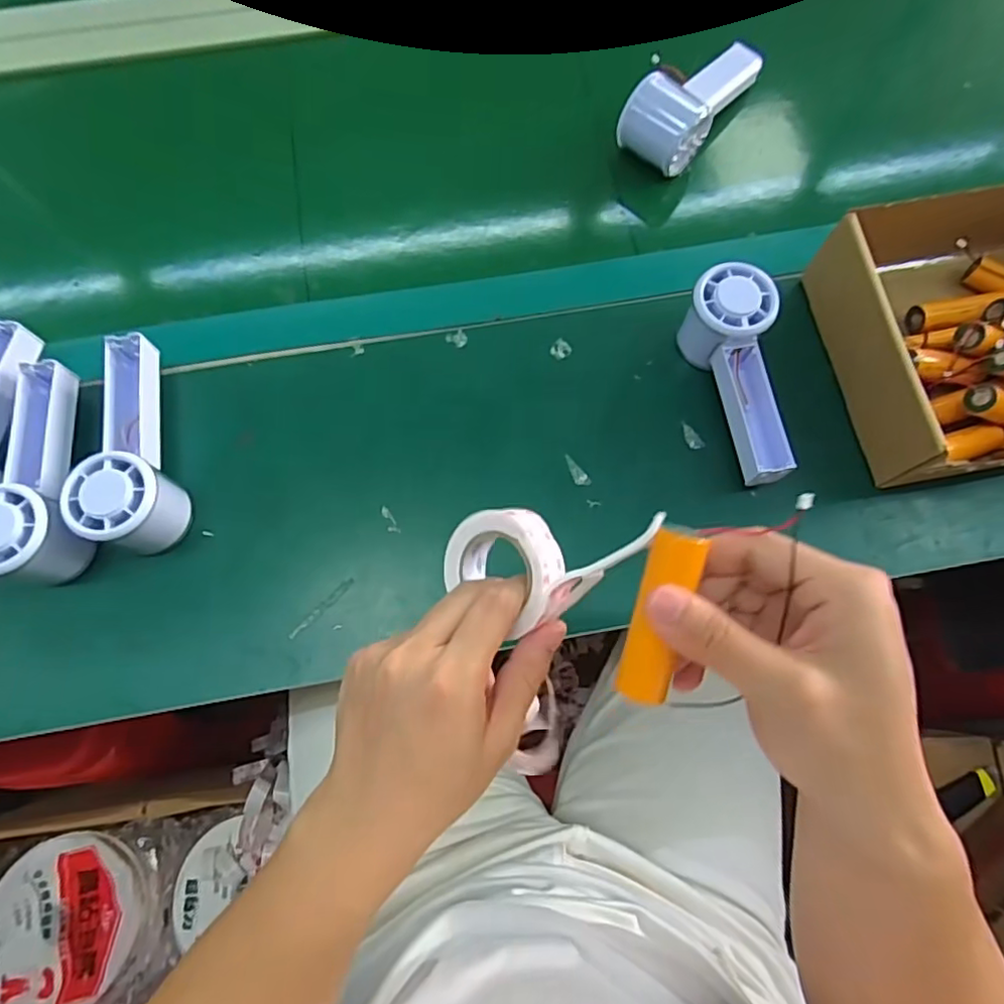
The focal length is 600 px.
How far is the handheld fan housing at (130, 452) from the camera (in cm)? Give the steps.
Edges: (143, 334), (85, 539)
True size ≈ 14.8 cm
Size in pixels = √((143 − 85)² + (539 − 334)²) = 213 px
Distance = focal length × true size / size in pixels = 600 × 14.8 / 213 = 41.7 cm
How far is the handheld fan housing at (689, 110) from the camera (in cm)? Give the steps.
Edges: (739, 42), (643, 161)
True size ≈ 12.8 cm
Size in pixels = √((739 − 643)² + (161 − 42)²) = 153 px
Distance = focal length × true size / size in pixels = 600 × 12.8 / 153 = 50.2 cm
